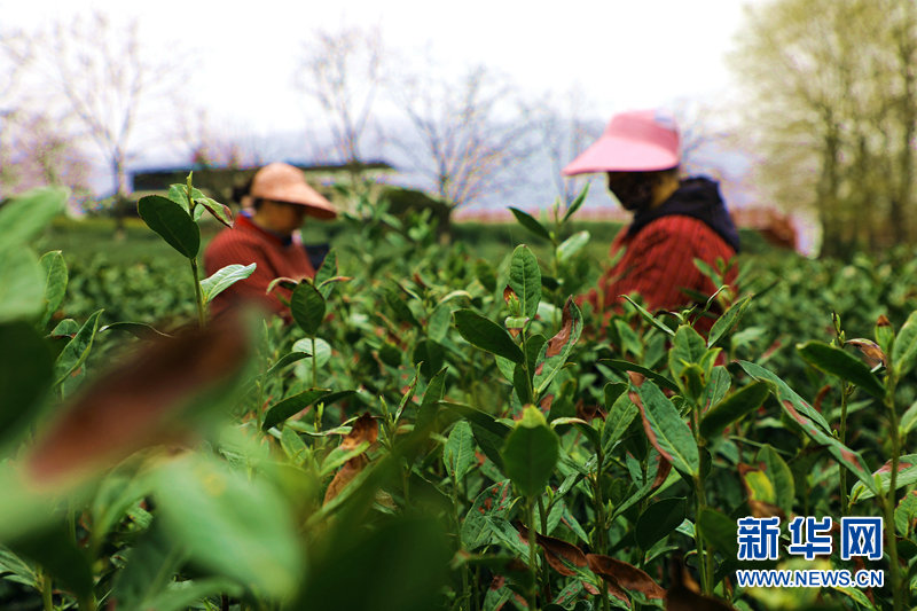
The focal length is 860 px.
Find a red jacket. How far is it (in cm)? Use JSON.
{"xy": [661, 266], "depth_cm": 220.9}
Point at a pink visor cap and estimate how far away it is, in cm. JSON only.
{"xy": [632, 146], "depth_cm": 248.5}
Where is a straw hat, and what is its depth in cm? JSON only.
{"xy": [290, 189], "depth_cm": 282.4}
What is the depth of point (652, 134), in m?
2.496
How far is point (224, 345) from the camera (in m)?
0.754
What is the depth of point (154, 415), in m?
0.748
